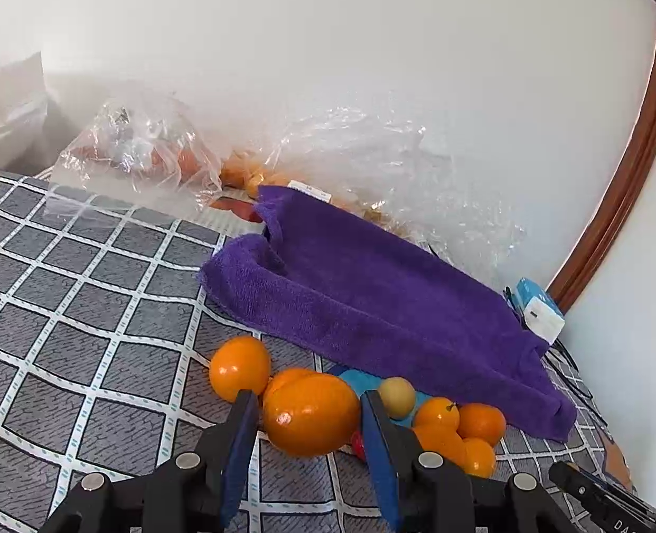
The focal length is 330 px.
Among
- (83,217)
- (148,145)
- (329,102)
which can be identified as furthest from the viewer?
(329,102)

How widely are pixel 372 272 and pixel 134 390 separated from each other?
0.884 feet

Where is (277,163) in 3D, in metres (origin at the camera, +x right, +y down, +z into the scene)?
(-0.065, -0.139, 0.415)

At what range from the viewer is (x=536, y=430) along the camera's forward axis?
0.24m

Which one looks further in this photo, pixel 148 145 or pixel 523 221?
pixel 523 221

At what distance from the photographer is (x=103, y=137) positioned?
252 mm

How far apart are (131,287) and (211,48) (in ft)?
1.33

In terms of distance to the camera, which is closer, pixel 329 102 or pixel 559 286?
pixel 329 102

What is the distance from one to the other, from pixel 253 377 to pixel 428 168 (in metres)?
0.44

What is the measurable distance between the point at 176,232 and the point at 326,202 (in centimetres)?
18.8

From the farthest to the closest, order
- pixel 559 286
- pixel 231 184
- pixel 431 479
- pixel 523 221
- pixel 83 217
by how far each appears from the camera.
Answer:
pixel 559 286, pixel 523 221, pixel 231 184, pixel 83 217, pixel 431 479

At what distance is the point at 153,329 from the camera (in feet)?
0.53

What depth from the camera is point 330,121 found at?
418 mm

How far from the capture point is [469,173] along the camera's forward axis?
522mm

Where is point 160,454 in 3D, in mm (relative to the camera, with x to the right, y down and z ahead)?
(-72, 78, 108)

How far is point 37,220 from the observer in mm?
182

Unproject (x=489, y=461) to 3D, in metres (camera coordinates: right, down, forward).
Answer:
(0.105, 0.117, 0.158)

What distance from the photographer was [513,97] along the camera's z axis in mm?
460

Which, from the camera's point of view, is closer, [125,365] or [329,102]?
[125,365]

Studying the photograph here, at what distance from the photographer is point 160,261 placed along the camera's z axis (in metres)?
0.21

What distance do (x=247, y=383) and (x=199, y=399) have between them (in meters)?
0.03

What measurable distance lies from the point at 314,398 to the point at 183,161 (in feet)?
0.95

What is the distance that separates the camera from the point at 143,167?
0.890ft
